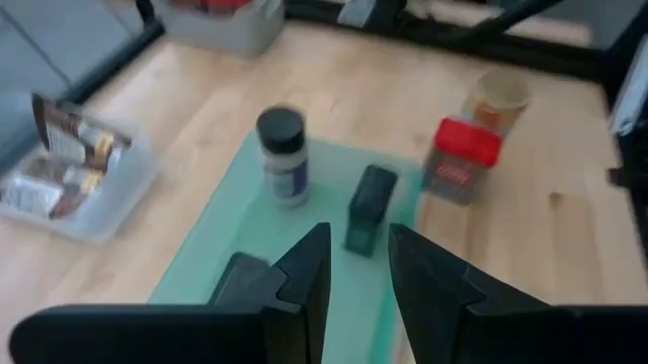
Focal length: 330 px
1. How far is the dark grey jar @ [281, 152] from where the picture was taken, in centimetres? Number only.
29.6
2. How far off is the dark block @ [370, 206] from whoever took this picture, in centimetres? Number only.
28.2
3. What's the distance from my viewpoint to the point at [384, 39], in centimetres? Number only.
57.6
